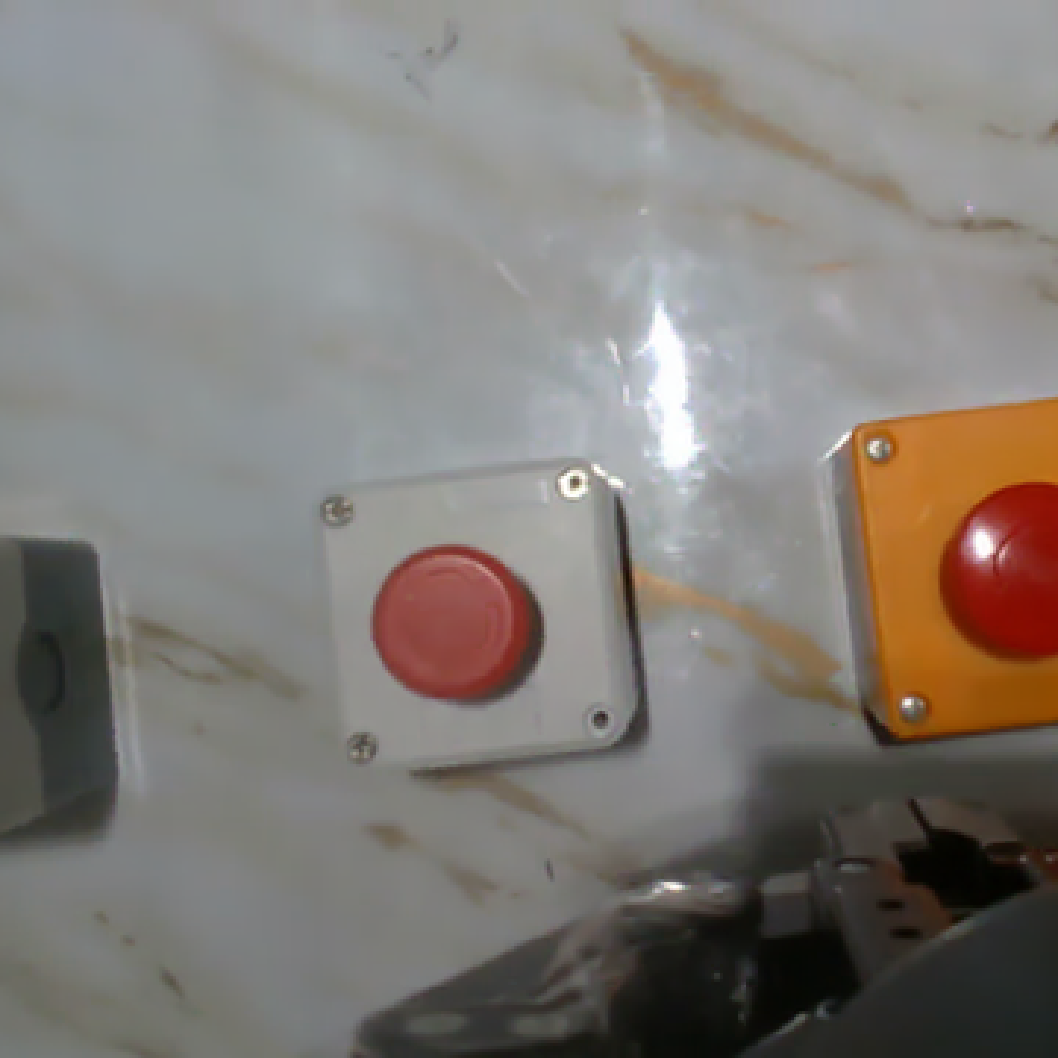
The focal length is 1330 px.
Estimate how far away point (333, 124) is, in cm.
39.3
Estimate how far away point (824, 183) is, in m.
0.391
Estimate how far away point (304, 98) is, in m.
0.394
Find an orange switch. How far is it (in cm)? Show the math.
Location: (994, 498)
Edge pixels: (985, 410), (1026, 725)
Size in pixels = √((1026 − 985)² + (725 − 410)²) = 318 px
Actual size ≈ 7.7 cm
Distance = focal length × actual size ÷ size in pixels = 1330 × 7.7 ÷ 318 = 32.2 cm
